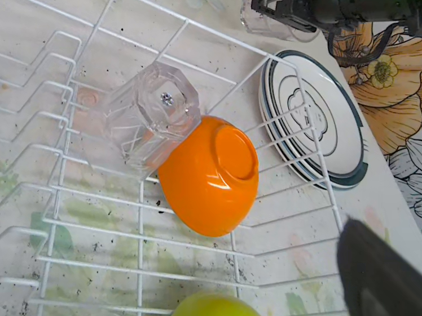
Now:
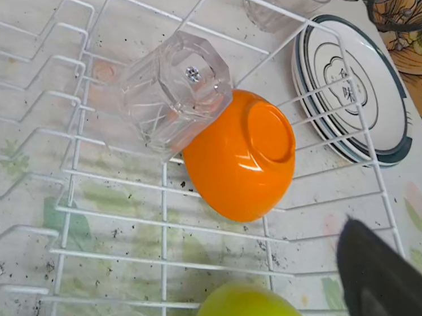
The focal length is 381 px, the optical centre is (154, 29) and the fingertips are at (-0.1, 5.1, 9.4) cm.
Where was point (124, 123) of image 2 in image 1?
[106, 145]
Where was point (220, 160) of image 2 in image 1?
[192, 179]
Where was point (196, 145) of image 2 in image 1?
[170, 163]
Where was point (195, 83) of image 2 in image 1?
[168, 107]
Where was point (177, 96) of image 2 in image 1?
[152, 117]
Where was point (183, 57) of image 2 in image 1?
[158, 84]
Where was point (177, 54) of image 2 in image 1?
[153, 82]
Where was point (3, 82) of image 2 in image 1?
out of view
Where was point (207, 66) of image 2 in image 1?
[179, 92]
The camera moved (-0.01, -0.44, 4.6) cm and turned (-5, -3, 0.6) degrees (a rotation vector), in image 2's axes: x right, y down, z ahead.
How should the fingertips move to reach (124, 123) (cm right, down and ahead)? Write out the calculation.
In image 1: (106, 145)
Lens distortion: small, but non-square pixels can throw off triangulation
Depth by eye ≈ 36.0 cm
Right of the camera ≈ -2.8 cm
Down from the camera ≈ 8.3 cm
From the fingertips = (right, down, depth) - fingertips = (-2.8, 8.3, 36.0) - (-0.1, 5.1, 9.4) = (-2.7, 3.2, 26.6) cm
Would the fingertips close on that exact spot? no
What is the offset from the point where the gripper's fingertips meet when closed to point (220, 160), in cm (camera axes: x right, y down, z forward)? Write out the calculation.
In image 1: (192, 179)
Lens distortion: small, but non-square pixels can throw off triangulation
Depth by eye ≈ 31.4 cm
Right of the camera ≈ 5.5 cm
Down from the camera ≈ 10.1 cm
From the fingertips = (right, down, depth) - fingertips = (5.5, 10.1, 31.4) - (-0.1, 5.1, 9.4) = (5.6, 5.0, 22.0) cm
Would the fingertips close on that exact spot? no
